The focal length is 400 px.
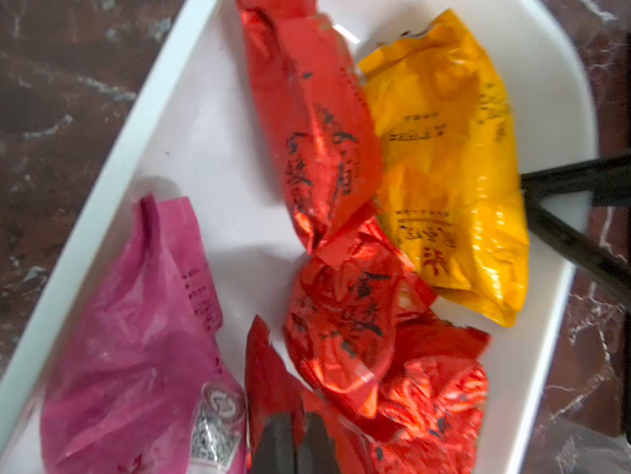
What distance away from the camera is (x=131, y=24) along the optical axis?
0.138m

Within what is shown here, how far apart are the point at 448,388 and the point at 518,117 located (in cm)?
11.6

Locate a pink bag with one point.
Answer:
[131,379]

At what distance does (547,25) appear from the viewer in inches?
5.98

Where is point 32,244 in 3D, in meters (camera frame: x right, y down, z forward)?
(-0.096, 0.002, 0.130)

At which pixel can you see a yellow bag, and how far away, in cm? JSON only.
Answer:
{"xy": [450, 158], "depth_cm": 15.4}

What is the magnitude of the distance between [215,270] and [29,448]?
0.083 m

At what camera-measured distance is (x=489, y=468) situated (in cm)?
16.0

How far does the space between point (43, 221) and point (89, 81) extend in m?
0.048

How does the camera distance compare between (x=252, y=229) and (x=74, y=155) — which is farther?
(x=252, y=229)

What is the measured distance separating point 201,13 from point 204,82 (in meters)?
0.066

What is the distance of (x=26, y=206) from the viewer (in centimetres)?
12.7

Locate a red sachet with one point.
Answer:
[266, 366]

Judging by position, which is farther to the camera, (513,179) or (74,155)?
(513,179)

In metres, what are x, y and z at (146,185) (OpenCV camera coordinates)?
(-0.064, -0.018, 0.145)

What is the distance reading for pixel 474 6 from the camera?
0.500ft

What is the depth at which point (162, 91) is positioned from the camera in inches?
3.47

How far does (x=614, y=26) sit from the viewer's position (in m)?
0.320

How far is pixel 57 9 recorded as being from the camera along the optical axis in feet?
0.413
